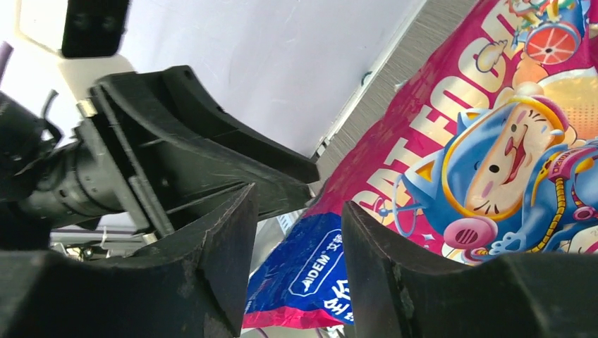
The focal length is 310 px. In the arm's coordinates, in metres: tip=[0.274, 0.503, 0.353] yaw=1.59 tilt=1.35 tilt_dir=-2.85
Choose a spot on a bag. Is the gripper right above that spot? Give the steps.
Bag: pixel (464, 169)
Where the gripper would land: (401, 224)
Offset right in the picture ≈ 0.044 m
Offset up in the picture ≈ 0.029 m
Picture right, in the arm's axes = (cos(yaw), sin(yaw)) = (cos(1.59), sin(1.59)) = (-0.019, 1.000)
Picture up, in the arm's axes = (-sin(yaw), cos(yaw)) = (-1.000, -0.019)
Move = offset right × picture right + offset up × picture up = 0.044 × (-0.019, 1.000) + 0.029 × (-1.000, -0.019) = (-0.030, 0.043) m
Goal = tip + move = (0.274, 0.503) + (-0.030, 0.043) = (0.244, 0.546) m
Distance to move = √((-0.030)² + 0.043²) = 0.052 m
Lined up (within 0.02 m)? 0.052 ≥ 0.02, so no
